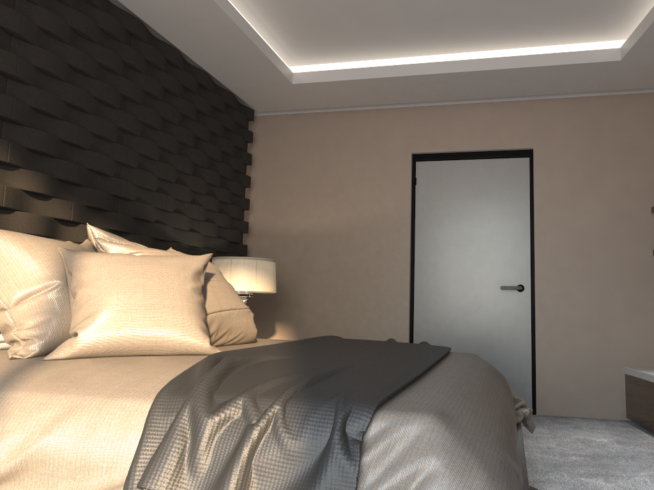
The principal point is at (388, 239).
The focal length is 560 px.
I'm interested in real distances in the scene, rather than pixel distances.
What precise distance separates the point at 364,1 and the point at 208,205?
185 centimetres

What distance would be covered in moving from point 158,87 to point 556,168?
117 inches

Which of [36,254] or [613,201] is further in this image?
[613,201]

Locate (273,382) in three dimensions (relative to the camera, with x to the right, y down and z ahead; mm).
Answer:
(-285, 354, 1389)

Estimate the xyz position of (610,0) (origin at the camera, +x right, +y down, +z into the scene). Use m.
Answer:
(1.36, -1.46, 3.43)

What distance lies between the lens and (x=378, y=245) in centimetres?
472

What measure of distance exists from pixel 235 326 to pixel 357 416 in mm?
1241

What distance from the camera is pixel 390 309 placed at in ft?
15.2

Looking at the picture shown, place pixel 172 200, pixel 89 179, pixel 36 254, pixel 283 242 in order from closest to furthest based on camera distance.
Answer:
1. pixel 36 254
2. pixel 89 179
3. pixel 172 200
4. pixel 283 242

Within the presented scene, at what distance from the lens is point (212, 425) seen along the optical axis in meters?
1.25

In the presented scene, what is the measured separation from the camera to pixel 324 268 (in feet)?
15.7

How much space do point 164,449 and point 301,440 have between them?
1.00ft

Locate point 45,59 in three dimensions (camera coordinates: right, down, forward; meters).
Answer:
(-1.65, -0.87, 2.70)

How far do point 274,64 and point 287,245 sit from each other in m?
1.57

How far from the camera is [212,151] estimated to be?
4251 mm

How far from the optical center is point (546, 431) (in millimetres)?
3701

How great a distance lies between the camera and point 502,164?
4624mm

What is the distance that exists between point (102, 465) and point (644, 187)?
13.4 feet

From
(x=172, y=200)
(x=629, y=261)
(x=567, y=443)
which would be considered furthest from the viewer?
(x=629, y=261)

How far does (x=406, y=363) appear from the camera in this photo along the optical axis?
1.77m

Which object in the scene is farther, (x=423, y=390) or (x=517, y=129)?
(x=517, y=129)

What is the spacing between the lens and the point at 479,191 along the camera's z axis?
15.2ft

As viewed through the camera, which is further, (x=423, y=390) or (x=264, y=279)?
(x=264, y=279)
